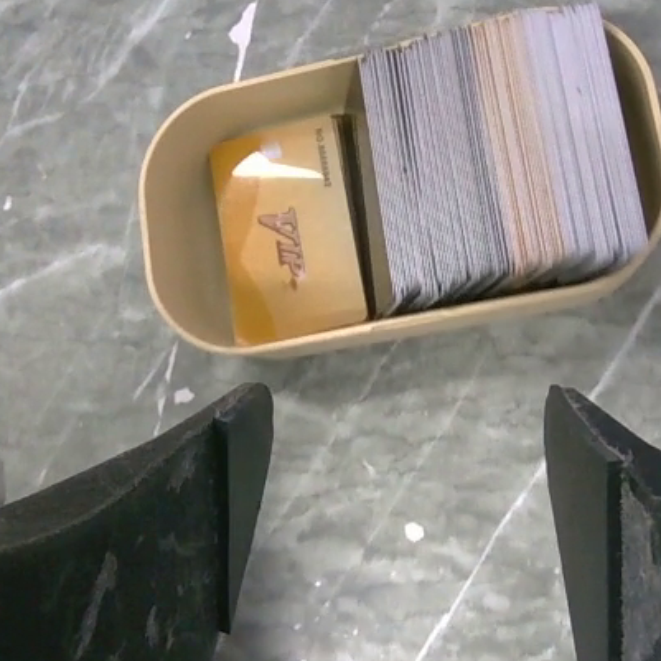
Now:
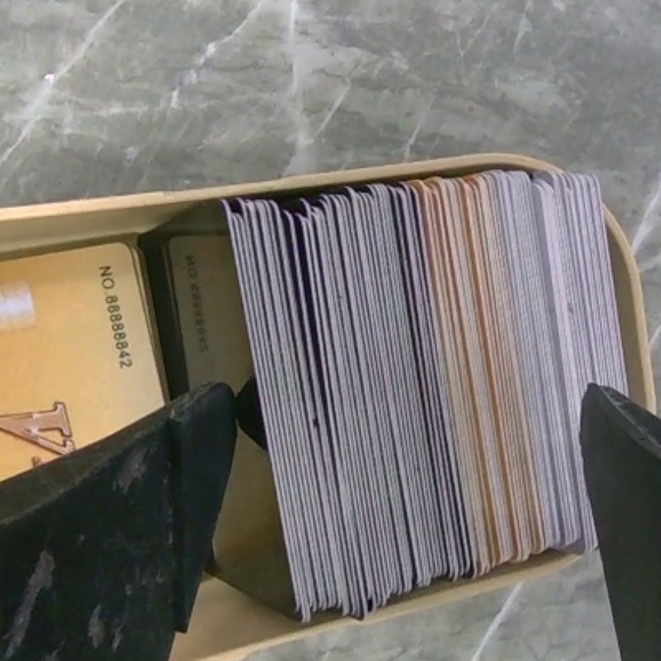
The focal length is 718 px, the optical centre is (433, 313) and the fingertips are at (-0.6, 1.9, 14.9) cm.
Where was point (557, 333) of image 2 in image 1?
[568, 108]
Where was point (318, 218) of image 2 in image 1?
[408, 57]
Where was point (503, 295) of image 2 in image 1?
[527, 87]
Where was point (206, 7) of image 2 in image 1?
out of view
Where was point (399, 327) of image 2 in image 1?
[458, 117]
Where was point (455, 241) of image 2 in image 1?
[494, 58]
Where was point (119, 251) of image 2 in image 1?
[326, 120]
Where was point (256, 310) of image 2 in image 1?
[375, 122]
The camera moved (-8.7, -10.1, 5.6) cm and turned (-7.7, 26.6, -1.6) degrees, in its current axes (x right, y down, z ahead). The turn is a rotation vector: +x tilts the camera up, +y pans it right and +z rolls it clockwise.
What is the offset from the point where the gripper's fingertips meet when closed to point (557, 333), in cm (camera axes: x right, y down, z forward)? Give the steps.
Match in image 1: (568, 108)
Lens distortion: small
With the camera's turn undone = (568, 108) rotated by (7.7, -26.6, 1.6) degrees = (233, -9)
Shift in y = -9 - 333 = -342 px
Pixels from centre = -9 - 313 = -322 px
Depth = (focal length · move down - pixels from centre · move ahead) / shift = (718 · (-10.1) - (-322) · 5.6) / (-342) = (-7251.8 - (-1803.2)) / (-342) = -5448.6 / (-342) = 15.9 cm
Right of the camera = (x - centre x) · depth / focal length = (557 - 433) · 15.9 / 718 = 2.7 cm
Down from the camera = (y - centre y) · depth / focal length = (333 - 313) · 15.9 / 718 = 0.4 cm
From the fingertips = (right, down, depth) - fingertips = (2.7, 0.4, 15.9) - (-0.6, 1.9, 14.9) = (3.3, -1.5, 1.0) cm
Between the fingers? no
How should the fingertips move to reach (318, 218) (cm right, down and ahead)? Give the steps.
Match in image 1: (408, 57)
Lens distortion: small
With the camera's turn undone = (408, 57) rotated by (7.7, -26.6, 1.6) degrees = (37, -112)
Shift in y = -112 - 218 = -330 px
Pixels from centre = -112 - 313 = -425 px
Depth = (focal length · move down - pixels from centre · move ahead) / shift = (718 · (-10.1) - (-425) · 5.6) / (-330) = (-7251.8 - (-2380)) / (-330) = -4871.8 / (-330) = 14.8 cm
Right of the camera = (x - centre x) · depth / focal length = (318 - 433) · 14.8 / 718 = -2.4 cm
Down from the camera = (y - centre y) · depth / focal length = (218 - 313) · 14.8 / 718 = -2.0 cm
From the fingertips = (right, down, depth) - fingertips = (-2.4, -2.0, 14.8) - (-0.6, 1.9, 14.9) = (-1.8, -3.9, -0.1) cm
Between the fingers? no
